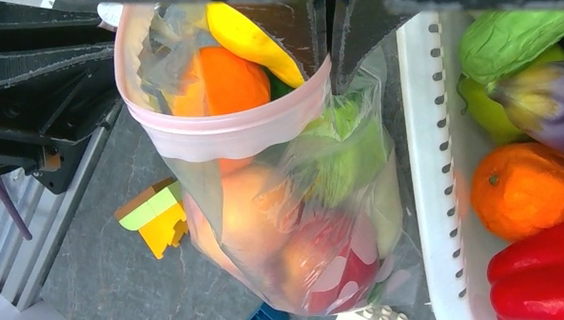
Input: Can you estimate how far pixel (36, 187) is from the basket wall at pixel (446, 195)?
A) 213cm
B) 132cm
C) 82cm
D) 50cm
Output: D
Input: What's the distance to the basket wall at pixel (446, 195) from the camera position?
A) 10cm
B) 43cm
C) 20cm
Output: C
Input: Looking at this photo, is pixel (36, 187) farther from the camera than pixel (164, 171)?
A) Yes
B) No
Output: A
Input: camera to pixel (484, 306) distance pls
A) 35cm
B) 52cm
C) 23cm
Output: C
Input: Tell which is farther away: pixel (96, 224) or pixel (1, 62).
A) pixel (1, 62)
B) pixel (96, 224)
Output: B
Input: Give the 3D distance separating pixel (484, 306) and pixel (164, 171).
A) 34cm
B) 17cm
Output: A
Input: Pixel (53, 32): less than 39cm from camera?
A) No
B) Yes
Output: B
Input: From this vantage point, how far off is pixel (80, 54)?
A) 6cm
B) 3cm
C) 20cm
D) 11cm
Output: C
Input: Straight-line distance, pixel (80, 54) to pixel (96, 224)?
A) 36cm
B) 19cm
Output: A
